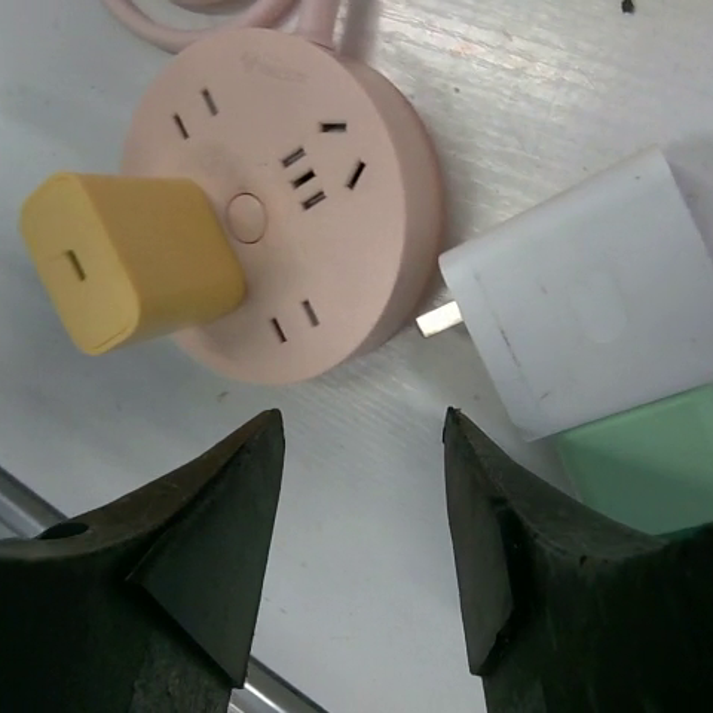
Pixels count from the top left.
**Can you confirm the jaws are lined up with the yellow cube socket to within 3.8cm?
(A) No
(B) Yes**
(A) No

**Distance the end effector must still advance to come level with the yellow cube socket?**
2.5cm

